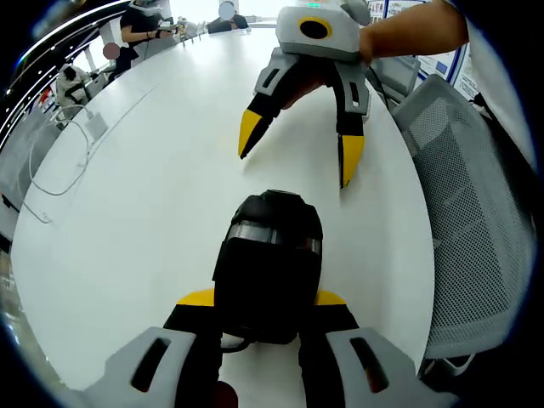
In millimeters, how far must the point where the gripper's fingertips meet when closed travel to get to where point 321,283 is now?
51

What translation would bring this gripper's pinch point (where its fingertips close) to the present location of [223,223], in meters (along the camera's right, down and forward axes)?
(-0.044, -0.042, 0.049)

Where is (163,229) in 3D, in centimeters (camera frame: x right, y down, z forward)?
(-10.5, 2.3, 16.0)

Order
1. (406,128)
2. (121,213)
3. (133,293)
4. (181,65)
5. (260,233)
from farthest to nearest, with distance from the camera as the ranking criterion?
(181,65), (406,128), (121,213), (133,293), (260,233)

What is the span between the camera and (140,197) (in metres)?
0.177

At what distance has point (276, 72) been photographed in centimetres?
14.6

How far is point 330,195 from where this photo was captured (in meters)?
0.182

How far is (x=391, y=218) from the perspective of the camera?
17.0cm

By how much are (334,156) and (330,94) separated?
185mm

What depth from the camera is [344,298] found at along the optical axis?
0.441 feet

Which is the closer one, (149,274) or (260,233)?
(260,233)

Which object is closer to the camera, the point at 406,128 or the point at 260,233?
the point at 260,233

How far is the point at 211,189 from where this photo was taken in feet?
0.600

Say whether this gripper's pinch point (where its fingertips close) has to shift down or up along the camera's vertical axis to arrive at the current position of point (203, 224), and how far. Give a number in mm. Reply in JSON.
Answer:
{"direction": "up", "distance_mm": 41}

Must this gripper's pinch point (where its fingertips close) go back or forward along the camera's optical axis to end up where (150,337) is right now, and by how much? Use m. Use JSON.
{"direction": "back", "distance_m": 0.068}

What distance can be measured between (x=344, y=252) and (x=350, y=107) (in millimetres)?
135

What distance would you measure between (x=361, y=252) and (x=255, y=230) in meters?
0.133

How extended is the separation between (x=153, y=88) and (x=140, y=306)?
1.675 feet

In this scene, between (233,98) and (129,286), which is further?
(233,98)

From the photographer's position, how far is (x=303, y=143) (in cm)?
21.7

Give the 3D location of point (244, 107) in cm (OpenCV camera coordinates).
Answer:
(-3.7, -15.9, 25.7)

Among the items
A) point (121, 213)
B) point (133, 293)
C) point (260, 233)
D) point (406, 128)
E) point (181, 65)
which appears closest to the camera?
point (260, 233)

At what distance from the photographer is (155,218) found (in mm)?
166

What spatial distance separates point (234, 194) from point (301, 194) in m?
0.068

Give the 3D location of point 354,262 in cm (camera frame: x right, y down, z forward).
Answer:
(8.1, 5.2, 14.9)

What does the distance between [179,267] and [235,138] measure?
16.8cm

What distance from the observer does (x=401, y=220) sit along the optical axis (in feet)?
0.553
